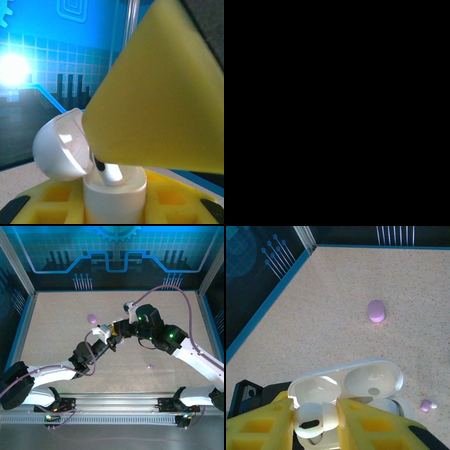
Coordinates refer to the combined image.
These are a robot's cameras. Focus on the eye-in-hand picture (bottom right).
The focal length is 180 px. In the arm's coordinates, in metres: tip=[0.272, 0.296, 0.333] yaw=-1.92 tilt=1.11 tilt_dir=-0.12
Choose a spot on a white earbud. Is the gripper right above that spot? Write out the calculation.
White earbud: pixel (314, 421)
Where the gripper would land: (315, 407)
Error right in the image ≈ 0.004 m
Error up in the image ≈ -0.009 m
Image right, in the arm's axes = (cos(yaw), sin(yaw)) = (cos(-1.92), sin(-1.92)) = (-0.342, -0.940)
Image up, in the arm's axes = (-sin(yaw), cos(yaw)) = (0.940, -0.342)
Move = error right × image right + error up × image up = 0.004 × (-0.342, -0.940) + (-0.009) × (0.940, -0.342) = (-0.010, -0.001) m
Goal = tip + move = (0.272, 0.296) + (-0.010, -0.001) = (0.262, 0.295) m
Distance to move = √((-0.010)² + (-0.001)²) = 0.010 m
Lined up (within 0.02 m)? 0.010 < 0.02, so yes
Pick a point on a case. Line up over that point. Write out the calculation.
Case: pixel (349, 382)
Where the gripper would land: (315, 407)
Error right in the image ≈ 0.019 m
Error up in the image ≈ 0.010 m
Image right, in the arm's axes = (cos(yaw), sin(yaw)) = (cos(-1.92), sin(-1.92)) = (-0.342, -0.940)
Image up, in the arm's axes = (-sin(yaw), cos(yaw)) = (0.940, -0.342)
Move = error right × image right + error up × image up = 0.019 × (-0.342, -0.940) + 0.010 × (0.940, -0.342) = (0.003, -0.021) m
Goal = tip + move = (0.272, 0.296) + (0.003, -0.021) = (0.275, 0.275) m
Distance to move = √(0.003² + (-0.021)²) = 0.021 m
Lined up before moving (within 0.02 m)? 0.021 ≥ 0.02, so no
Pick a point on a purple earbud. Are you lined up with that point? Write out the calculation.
Purple earbud: pixel (427, 405)
Where the gripper would land: (315, 407)
Error right in the image ≈ 0.084 m
Error up in the image ≈ 0.062 m
Image right, in the arm's axes = (cos(yaw), sin(yaw)) = (cos(-1.92), sin(-1.92)) = (-0.342, -0.940)
Image up, in the arm's axes = (-sin(yaw), cos(yaw)) = (0.940, -0.342)
Move = error right × image right + error up × image up = 0.084 × (-0.342, -0.940) + 0.062 × (0.940, -0.342) = (0.030, -0.100) m
Goal = tip + move = (0.272, 0.296) + (0.030, -0.100) = (0.302, 0.196) m
Distance to move = √(0.030² + (-0.100)²) = 0.104 m
Lined up (within 0.02 m)? 0.104 ≥ 0.02, so no
